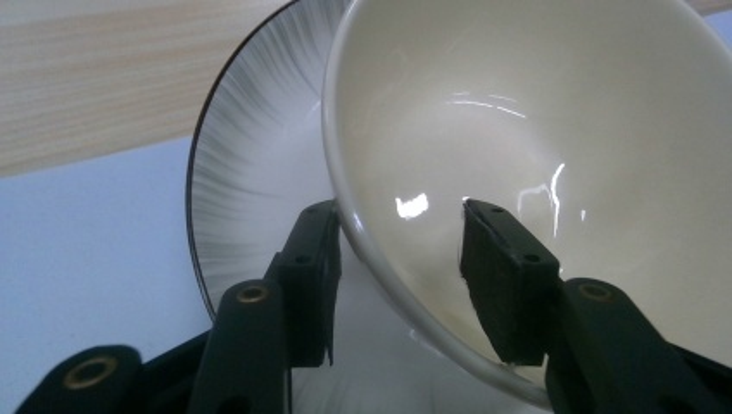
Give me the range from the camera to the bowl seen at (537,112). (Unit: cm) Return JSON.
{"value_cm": 14.5}

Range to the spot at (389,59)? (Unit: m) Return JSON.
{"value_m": 0.114}

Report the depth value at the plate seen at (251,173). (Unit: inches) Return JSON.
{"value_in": 4.8}

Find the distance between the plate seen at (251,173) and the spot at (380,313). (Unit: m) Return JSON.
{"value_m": 0.063}

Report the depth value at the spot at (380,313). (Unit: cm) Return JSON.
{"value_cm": 12.6}

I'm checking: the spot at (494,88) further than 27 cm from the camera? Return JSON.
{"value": false}

